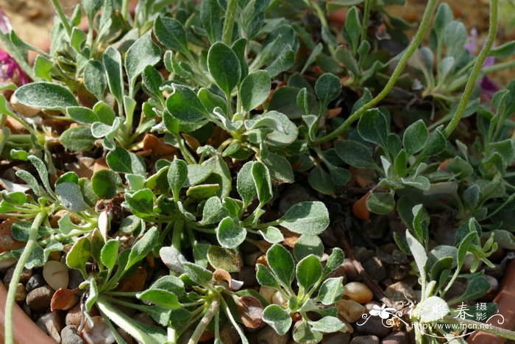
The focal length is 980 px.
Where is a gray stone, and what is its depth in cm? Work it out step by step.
Location: (374, 327)
Opposite edges: (355, 325), (391, 329)
Size in pixels = √((391 - 355)² + (329 - 325)²) = 36 px
Real size ≈ 1.4 cm
Distance = focal length × real size / size in pixels = 980 × 1.4 / 36 = 38.1 cm
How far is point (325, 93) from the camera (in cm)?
42.1
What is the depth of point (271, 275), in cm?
37.5
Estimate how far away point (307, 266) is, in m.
0.37
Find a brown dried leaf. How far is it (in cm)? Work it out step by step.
Location: (249, 311)
Opposite edges: (242, 296), (257, 328)
Size in pixels = √((257 - 242)² + (328 - 296)²) = 35 px
Real size ≈ 1.3 cm
Distance = focal length × real size / size in pixels = 980 × 1.3 / 35 = 36.4 cm
